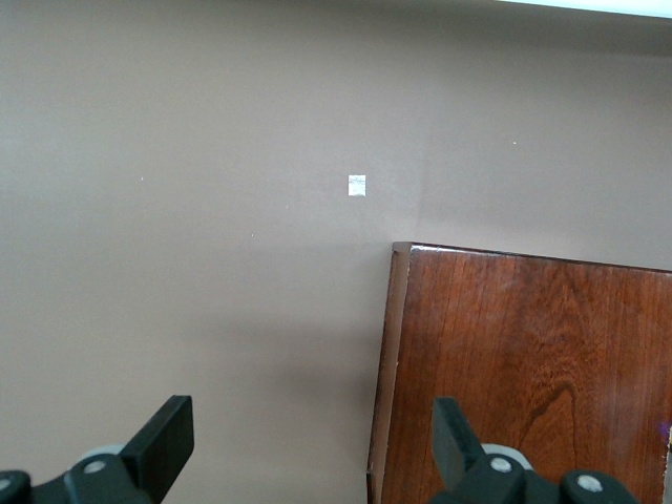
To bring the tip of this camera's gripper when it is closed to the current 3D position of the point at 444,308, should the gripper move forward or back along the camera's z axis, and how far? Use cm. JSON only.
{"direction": "forward", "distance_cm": 20.7}

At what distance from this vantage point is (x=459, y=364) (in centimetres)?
37.2

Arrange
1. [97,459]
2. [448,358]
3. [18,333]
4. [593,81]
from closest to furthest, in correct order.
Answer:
[97,459] < [448,358] < [593,81] < [18,333]

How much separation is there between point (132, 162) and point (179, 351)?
28.4 cm

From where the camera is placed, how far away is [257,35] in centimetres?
57.7

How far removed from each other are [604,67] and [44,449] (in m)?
0.98

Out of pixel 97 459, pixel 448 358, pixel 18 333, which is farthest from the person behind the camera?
pixel 18 333

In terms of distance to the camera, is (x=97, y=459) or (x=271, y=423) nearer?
(x=97, y=459)

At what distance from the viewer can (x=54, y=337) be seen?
600 millimetres

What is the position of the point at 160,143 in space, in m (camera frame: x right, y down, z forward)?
(-0.260, -0.164, 0.587)

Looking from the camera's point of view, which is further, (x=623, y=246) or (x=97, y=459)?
(x=623, y=246)

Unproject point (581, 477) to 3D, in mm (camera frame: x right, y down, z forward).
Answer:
(59, 54, 98)

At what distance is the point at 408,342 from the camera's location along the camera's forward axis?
372 millimetres

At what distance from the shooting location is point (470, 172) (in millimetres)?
575

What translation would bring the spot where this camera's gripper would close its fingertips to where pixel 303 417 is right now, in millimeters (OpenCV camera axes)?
(-41, 171, 425)

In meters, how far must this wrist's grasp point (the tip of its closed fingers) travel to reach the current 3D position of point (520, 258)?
0.28

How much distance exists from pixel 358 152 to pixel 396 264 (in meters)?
0.18

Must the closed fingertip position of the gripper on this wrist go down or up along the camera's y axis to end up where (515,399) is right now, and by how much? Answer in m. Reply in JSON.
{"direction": "down", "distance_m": 0.069}

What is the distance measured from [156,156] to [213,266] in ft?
0.59

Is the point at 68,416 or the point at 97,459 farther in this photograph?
the point at 68,416

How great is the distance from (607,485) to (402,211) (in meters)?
0.50

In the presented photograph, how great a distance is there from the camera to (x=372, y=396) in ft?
1.92

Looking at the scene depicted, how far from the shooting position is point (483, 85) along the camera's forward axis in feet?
1.87

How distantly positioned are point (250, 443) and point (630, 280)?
521 millimetres

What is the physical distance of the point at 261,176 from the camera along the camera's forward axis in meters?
0.58

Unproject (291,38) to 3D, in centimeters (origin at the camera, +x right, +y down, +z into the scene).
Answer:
(-6.8, -31.1, 57.5)

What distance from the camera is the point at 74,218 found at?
1.949 feet
